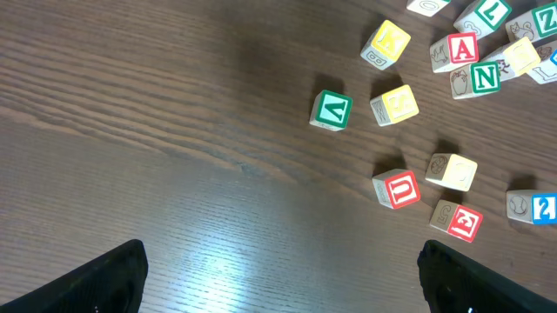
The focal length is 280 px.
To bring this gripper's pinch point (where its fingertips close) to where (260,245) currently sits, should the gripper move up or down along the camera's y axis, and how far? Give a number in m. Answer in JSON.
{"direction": "down", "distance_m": 0.057}

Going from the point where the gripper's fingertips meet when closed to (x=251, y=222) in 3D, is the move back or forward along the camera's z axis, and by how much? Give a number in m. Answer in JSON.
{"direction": "forward", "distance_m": 0.192}

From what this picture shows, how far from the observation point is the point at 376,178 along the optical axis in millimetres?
287

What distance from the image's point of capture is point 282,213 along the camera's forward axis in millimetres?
290

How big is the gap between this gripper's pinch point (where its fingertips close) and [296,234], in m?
0.202

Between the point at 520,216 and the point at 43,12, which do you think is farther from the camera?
the point at 520,216

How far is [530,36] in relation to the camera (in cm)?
28.5

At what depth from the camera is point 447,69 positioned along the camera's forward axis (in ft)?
0.938

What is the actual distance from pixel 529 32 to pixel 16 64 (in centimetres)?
50.8

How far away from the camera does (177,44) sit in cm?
28.0

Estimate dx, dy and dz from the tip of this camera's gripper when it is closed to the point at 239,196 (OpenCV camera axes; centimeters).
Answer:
(-4.0, 0.7, 19.1)

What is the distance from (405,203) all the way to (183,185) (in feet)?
0.711

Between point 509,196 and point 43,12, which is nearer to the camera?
point 43,12

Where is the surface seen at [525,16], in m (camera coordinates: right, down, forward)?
(0.248, -0.142, 0.284)

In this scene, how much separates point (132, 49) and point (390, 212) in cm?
31.0

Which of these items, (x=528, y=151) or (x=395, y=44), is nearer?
(x=395, y=44)

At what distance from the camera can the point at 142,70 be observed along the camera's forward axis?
27.8cm

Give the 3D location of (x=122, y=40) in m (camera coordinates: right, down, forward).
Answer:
(-0.156, -0.115, 0.276)

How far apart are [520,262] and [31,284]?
0.510m

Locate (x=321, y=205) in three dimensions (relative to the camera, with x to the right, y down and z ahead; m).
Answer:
(0.042, 0.050, 0.293)

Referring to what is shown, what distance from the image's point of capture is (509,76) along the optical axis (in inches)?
11.19

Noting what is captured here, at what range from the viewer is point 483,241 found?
0.308 m

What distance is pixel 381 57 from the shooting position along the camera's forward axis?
27.3 centimetres

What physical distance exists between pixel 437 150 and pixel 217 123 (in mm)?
234

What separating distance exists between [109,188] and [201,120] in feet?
0.369
